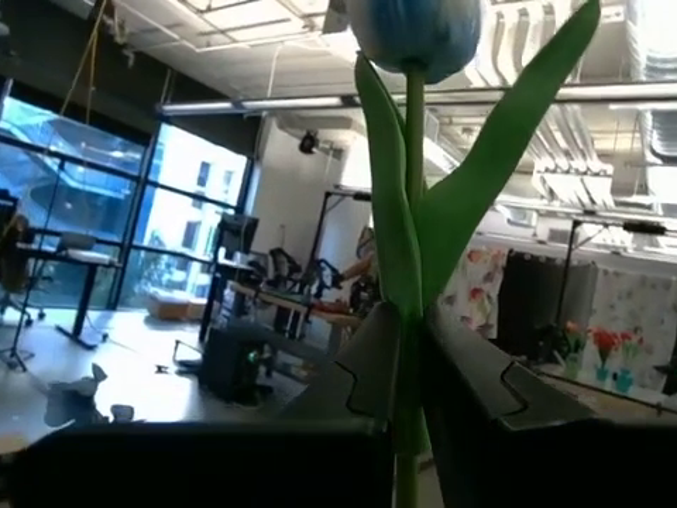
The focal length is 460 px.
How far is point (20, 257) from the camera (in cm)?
359.6
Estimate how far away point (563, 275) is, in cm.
381.3
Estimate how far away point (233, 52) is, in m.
3.908
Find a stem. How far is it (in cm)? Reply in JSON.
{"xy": [413, 150], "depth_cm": 10.9}
